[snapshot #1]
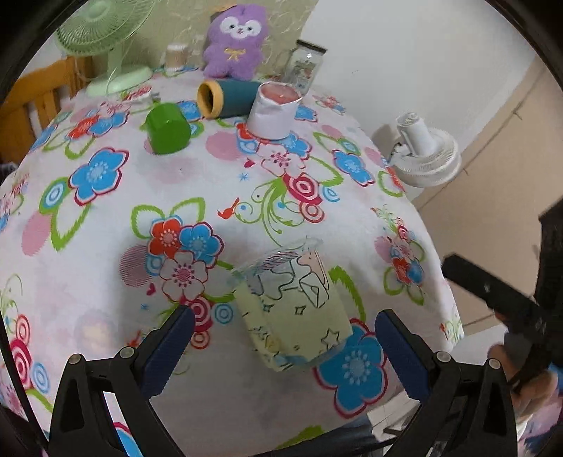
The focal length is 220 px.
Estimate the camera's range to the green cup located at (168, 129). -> 191 millimetres
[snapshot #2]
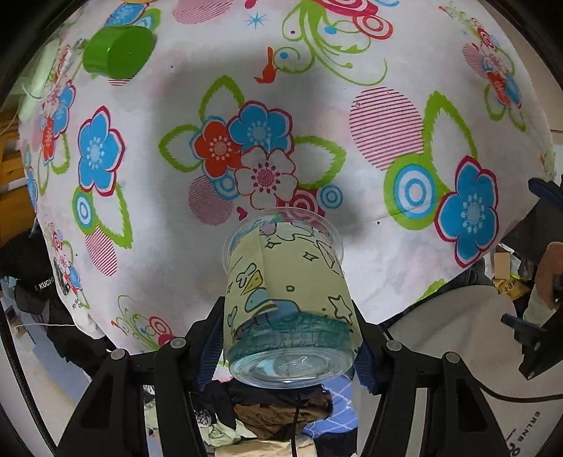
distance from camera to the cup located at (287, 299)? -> 76 millimetres
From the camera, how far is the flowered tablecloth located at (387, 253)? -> 152 millimetres
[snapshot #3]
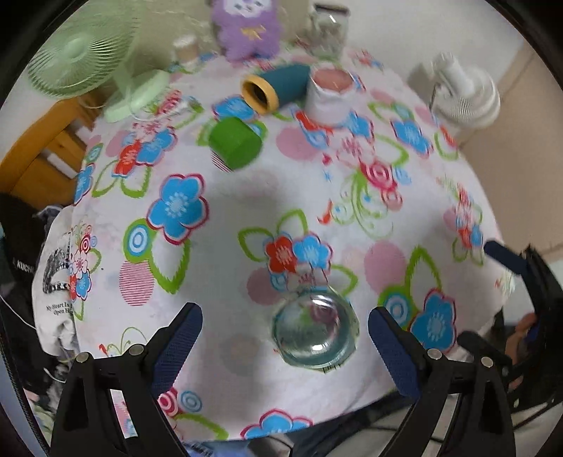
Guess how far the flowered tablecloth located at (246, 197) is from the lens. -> 244 millimetres
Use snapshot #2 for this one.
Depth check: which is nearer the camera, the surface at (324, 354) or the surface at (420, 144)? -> The surface at (324, 354)
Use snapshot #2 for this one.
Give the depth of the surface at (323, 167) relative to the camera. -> 134 millimetres
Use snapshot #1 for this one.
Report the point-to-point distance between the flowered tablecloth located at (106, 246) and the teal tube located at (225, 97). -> 247 millimetres
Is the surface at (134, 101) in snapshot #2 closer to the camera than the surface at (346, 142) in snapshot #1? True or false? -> True
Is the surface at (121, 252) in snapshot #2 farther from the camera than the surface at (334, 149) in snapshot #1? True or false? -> False
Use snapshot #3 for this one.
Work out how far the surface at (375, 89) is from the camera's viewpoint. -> 315 millimetres
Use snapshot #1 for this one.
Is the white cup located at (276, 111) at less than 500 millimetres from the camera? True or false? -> True
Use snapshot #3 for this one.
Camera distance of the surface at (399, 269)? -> 225 millimetres
